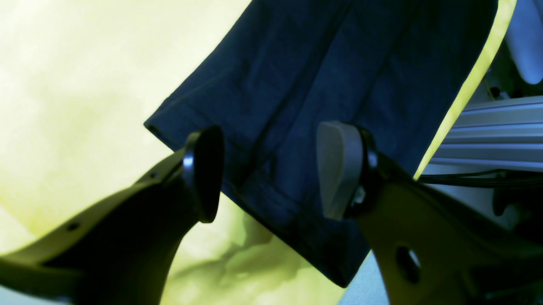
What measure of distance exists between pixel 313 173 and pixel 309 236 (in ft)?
0.162

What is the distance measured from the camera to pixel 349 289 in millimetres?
199

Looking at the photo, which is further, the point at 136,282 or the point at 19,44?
the point at 19,44

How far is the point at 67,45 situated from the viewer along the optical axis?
0.125 m

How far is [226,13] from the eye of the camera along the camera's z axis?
156 mm

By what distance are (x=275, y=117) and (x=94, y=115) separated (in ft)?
0.360

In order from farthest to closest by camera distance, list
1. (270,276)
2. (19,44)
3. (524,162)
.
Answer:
(524,162) > (270,276) > (19,44)

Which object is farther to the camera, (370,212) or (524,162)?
(524,162)

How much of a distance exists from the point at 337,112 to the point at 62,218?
0.624 feet

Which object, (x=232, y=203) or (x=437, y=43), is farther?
(x=437, y=43)

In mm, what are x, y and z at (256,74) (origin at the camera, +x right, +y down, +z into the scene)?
(-14, -56, 161)

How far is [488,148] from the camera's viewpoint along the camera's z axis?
0.293m

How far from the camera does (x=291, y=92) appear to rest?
0.557ft

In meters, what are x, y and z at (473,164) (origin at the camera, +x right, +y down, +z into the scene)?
(0.280, 0.014, 0.325)

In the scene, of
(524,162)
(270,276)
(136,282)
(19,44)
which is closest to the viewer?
(136,282)

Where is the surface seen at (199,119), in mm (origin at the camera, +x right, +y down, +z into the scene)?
(-50, -23, 149)

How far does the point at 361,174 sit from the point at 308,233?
0.360ft

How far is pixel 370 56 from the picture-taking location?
19.4cm

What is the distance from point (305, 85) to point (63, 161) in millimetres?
158

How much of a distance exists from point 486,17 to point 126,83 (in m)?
0.362

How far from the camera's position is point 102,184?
0.133 metres

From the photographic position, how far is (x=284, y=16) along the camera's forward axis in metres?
0.168

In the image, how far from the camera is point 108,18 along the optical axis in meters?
0.132
